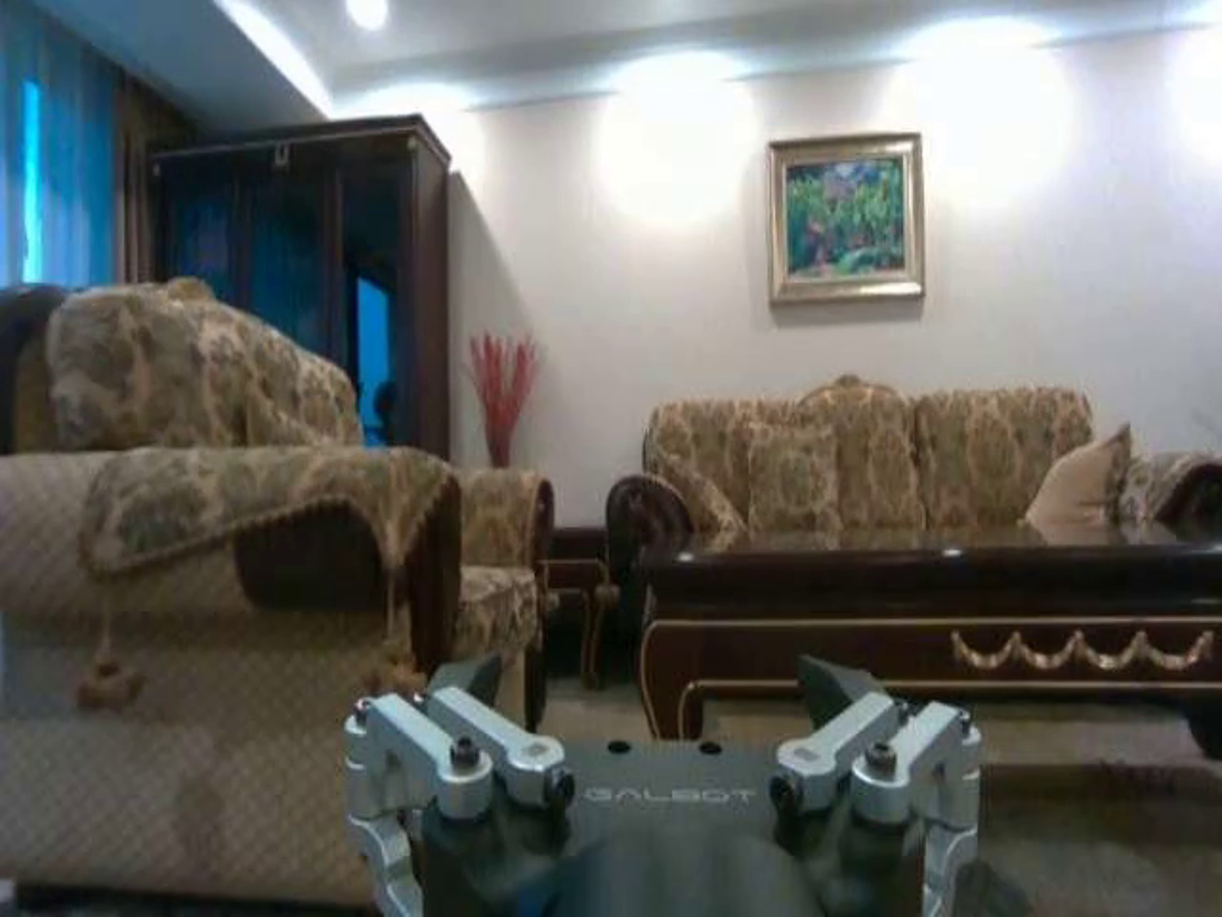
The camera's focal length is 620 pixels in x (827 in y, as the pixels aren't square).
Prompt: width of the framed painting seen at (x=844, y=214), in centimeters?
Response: 78.0 centimeters

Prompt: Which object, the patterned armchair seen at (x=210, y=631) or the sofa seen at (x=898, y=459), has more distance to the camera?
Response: The sofa

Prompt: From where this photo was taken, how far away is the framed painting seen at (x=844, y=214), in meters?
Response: 3.229 meters

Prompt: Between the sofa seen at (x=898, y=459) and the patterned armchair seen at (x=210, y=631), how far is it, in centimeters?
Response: 268.9 centimeters

